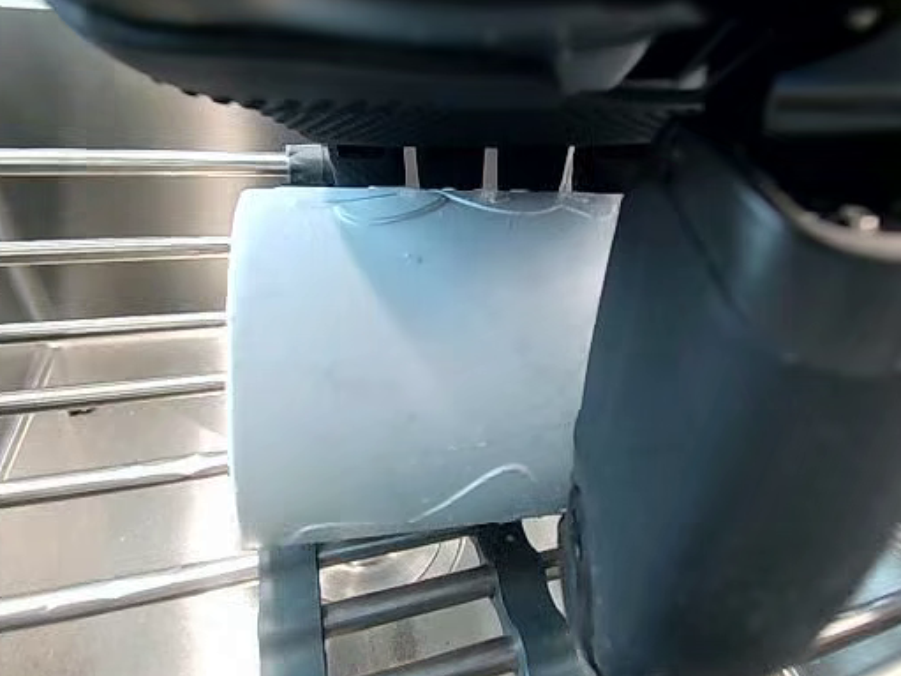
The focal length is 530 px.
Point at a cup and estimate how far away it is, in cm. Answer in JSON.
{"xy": [402, 373], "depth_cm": 7.7}
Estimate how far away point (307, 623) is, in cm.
8.2
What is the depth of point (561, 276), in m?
0.082
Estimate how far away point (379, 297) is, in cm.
7.8
